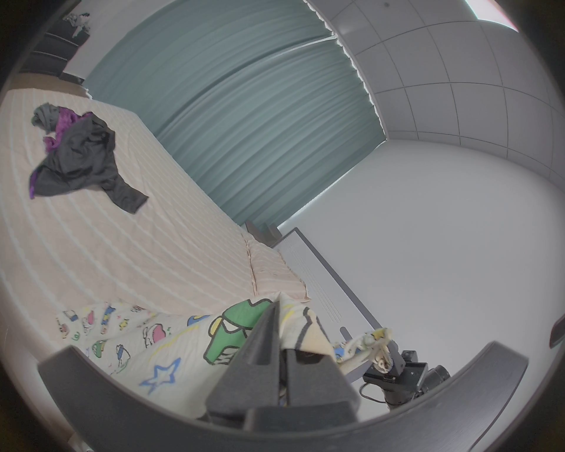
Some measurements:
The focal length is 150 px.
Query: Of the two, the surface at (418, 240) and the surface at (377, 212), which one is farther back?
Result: The surface at (377, 212)
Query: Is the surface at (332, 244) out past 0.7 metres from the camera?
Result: Yes
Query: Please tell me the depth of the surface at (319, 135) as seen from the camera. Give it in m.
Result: 1.68 metres
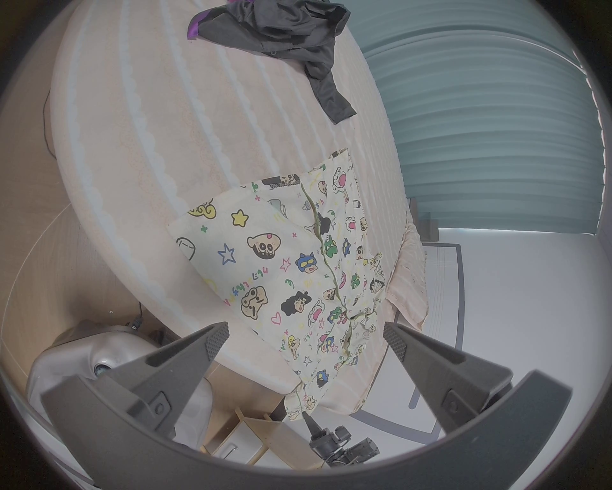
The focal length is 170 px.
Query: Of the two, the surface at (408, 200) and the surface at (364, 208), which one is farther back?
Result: The surface at (408, 200)
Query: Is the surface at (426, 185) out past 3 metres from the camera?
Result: No
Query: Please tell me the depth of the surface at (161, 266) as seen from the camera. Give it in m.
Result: 0.14 metres
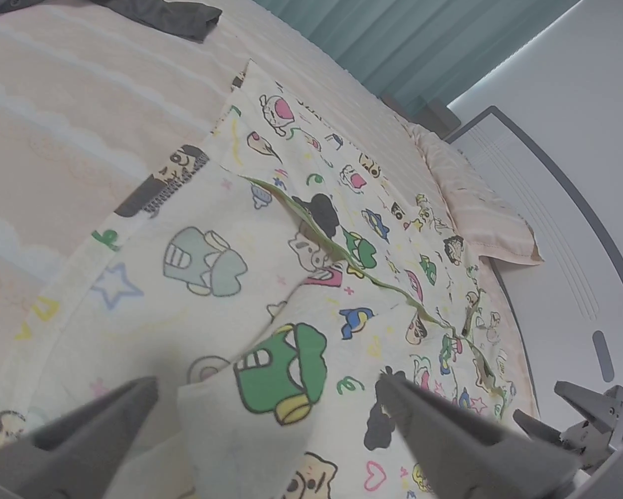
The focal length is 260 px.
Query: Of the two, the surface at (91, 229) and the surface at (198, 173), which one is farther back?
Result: The surface at (198, 173)
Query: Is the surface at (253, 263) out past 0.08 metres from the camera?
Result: Yes
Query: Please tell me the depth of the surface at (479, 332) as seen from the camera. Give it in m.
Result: 0.43 metres
